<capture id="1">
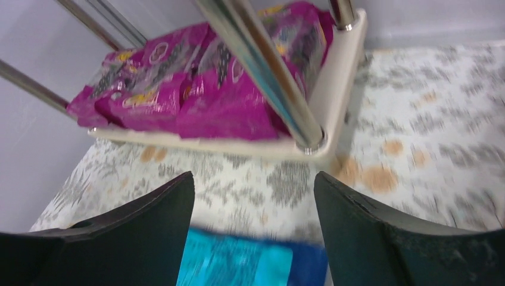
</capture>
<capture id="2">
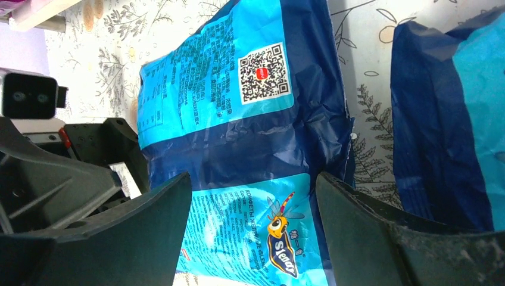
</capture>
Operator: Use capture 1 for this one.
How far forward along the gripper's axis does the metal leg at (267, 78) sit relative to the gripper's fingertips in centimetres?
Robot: 6.1
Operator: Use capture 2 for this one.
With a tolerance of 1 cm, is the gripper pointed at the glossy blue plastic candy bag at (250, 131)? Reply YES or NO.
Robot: NO.
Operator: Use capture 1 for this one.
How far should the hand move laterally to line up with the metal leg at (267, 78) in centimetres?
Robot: right by 0.9
